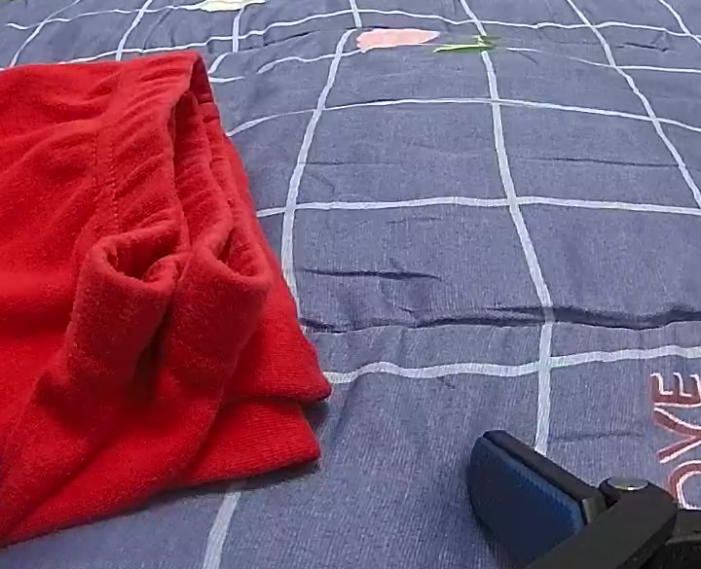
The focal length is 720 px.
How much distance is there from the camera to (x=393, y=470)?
14.7cm

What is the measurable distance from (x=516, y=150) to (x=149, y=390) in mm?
159

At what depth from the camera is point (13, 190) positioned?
0.186 m

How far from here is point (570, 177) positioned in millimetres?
232

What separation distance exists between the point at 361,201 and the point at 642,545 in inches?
6.23

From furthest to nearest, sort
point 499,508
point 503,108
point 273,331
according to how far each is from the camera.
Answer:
1. point 503,108
2. point 273,331
3. point 499,508

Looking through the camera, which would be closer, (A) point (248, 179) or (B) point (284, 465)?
(B) point (284, 465)

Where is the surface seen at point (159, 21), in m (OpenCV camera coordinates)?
(-0.112, -0.159, 0.408)

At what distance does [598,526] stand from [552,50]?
29.9 cm

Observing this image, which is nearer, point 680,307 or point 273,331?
point 273,331

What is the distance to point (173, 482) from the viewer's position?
137 millimetres

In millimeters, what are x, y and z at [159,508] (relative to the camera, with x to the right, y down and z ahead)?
(-36, 44, 134)

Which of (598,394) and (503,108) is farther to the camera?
(503,108)

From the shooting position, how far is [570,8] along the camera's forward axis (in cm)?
39.8

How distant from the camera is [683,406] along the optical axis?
0.161 meters

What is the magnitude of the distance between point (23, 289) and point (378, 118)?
14.8cm

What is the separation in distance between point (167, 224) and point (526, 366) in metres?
0.090

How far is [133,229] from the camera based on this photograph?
6.25 inches

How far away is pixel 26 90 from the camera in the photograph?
0.214m

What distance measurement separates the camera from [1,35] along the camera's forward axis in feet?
1.343

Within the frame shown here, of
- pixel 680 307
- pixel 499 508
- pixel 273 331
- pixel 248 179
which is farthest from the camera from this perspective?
pixel 248 179

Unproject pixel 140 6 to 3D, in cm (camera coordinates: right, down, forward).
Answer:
(-13.2, -18.2, 43.6)
